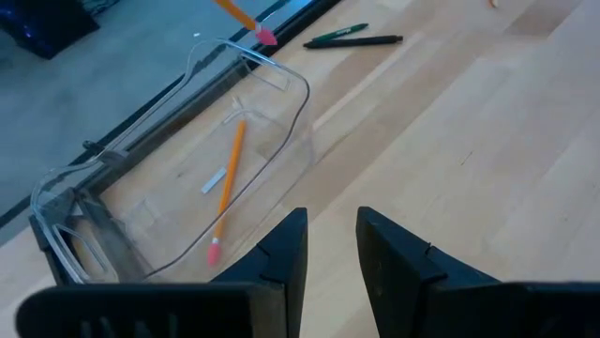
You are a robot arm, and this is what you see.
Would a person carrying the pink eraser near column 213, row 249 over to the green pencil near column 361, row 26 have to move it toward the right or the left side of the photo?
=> Right
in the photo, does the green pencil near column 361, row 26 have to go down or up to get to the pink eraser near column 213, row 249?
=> Down
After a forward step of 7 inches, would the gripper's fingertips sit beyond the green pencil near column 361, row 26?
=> Nope
